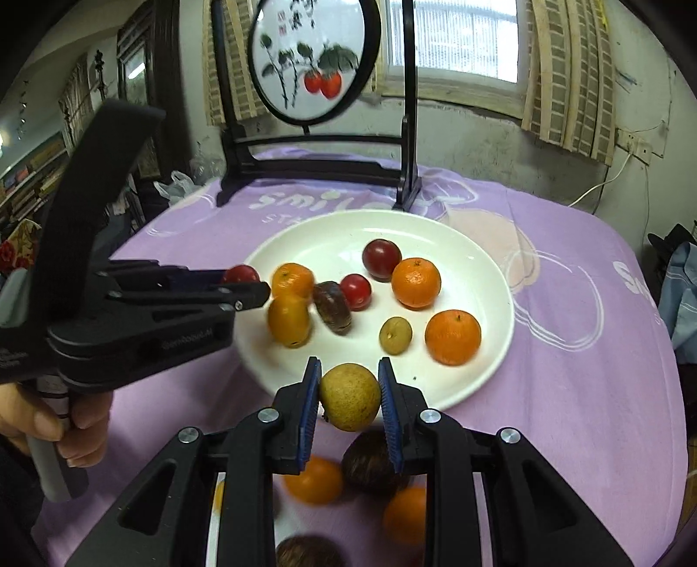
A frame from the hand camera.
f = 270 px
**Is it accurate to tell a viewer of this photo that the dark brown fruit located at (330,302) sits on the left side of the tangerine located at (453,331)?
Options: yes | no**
yes

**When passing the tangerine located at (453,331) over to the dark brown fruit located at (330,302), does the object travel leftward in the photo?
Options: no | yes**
yes

